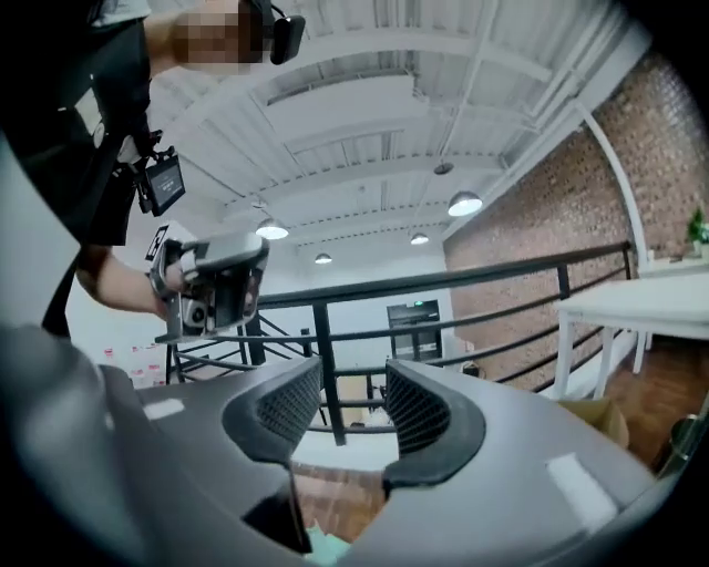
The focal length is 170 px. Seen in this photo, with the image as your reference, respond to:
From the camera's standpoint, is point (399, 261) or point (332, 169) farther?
point (399, 261)

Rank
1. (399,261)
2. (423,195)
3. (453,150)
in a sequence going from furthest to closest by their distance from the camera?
(399,261), (423,195), (453,150)

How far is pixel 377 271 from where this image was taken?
5.317 metres

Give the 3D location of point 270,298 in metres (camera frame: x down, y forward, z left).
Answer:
(0.095, 0.777, 0.402)

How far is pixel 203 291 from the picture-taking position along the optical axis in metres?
0.148

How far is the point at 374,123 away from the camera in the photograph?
1428mm

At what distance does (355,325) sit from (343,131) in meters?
5.154

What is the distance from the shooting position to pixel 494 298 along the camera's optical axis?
312.0 cm

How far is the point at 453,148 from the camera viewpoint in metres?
2.086

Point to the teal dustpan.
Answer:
(324, 549)

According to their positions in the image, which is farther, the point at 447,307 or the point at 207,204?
the point at 447,307

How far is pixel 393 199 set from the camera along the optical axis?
3.727m

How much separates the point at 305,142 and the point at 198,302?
2212mm

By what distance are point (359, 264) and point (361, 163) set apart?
10.700 ft

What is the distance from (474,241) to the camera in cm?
366.2

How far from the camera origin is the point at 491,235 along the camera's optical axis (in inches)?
117.78

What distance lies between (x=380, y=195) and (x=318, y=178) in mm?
1500

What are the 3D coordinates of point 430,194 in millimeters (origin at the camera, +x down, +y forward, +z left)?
(-2000, 3493, -1837)
